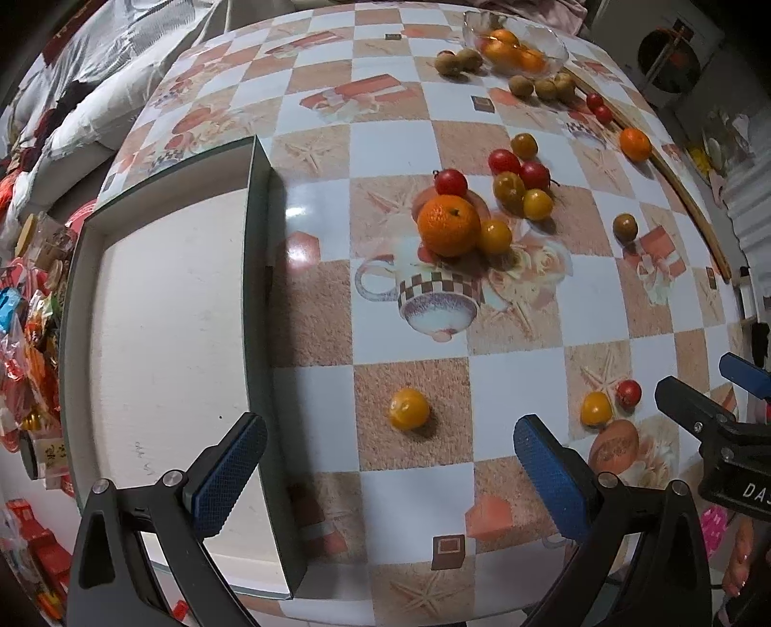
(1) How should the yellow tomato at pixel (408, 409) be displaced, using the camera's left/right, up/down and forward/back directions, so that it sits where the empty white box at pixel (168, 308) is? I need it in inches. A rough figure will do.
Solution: left 7 in / up 2 in / forward 1 in
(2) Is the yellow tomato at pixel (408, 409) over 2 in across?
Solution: no
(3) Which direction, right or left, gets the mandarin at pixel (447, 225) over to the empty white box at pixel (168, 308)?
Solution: left
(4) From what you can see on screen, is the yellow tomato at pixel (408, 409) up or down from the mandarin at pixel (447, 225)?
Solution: down
